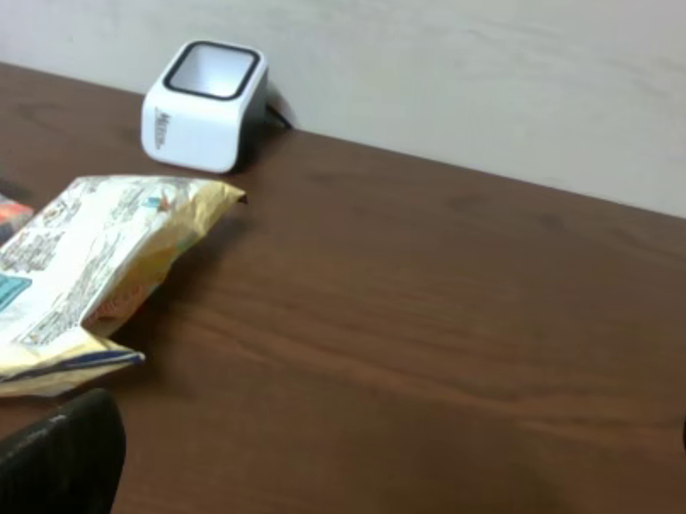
Would cropping away the right half of this picture keep the packet near (4, 339) in view?
yes

If the packet near (4, 339) were pushed directly toward the centre of the photo, which way would it move in the image, right or left?
right

